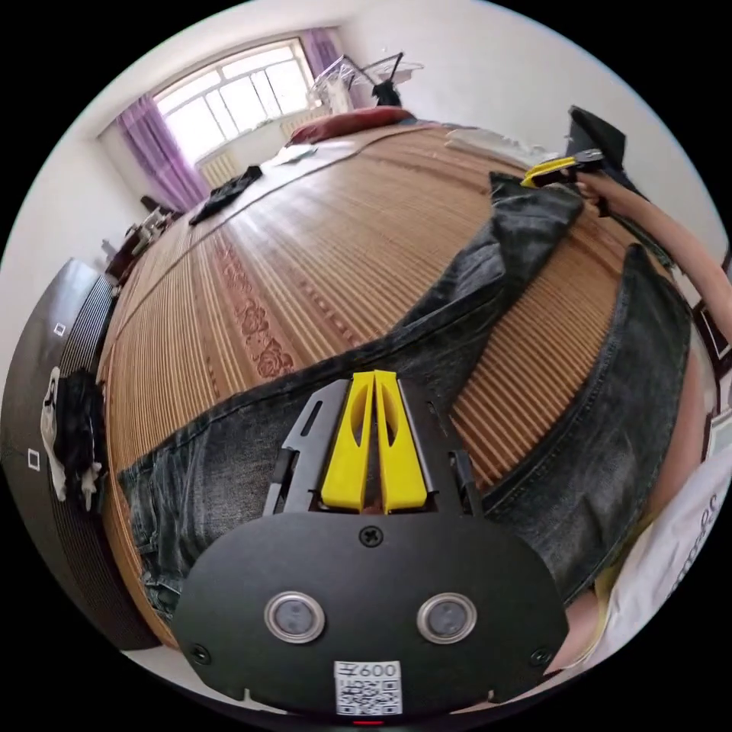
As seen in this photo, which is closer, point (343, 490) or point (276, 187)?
point (343, 490)

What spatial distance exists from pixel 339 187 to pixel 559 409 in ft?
2.021

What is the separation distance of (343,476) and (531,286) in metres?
0.307

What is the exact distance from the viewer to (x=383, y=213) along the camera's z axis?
326 mm

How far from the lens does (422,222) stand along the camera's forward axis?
0.973 feet

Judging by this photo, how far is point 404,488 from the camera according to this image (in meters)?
0.065

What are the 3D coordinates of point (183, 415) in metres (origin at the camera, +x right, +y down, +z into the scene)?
(-0.276, 0.063, 0.247)

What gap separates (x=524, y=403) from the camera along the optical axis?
17.6cm

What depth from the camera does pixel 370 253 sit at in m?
0.284

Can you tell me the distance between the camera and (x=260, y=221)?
0.419m

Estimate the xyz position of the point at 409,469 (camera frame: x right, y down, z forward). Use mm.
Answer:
(15, 34, 71)

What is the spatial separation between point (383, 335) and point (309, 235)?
0.872ft

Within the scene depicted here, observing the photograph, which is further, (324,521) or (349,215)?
(349,215)

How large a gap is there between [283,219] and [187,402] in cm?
42.2

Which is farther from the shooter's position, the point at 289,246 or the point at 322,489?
the point at 289,246

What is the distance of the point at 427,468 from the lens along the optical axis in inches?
2.76

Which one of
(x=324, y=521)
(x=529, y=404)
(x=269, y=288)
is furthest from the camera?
(x=269, y=288)

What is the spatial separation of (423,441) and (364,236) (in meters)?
0.331

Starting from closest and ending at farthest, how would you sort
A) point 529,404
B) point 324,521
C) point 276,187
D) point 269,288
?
point 324,521 → point 529,404 → point 269,288 → point 276,187

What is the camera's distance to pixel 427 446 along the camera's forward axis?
3.10 inches

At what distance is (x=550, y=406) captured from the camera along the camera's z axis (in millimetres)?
169

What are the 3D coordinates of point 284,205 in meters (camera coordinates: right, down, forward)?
(-0.216, -0.430, 0.430)
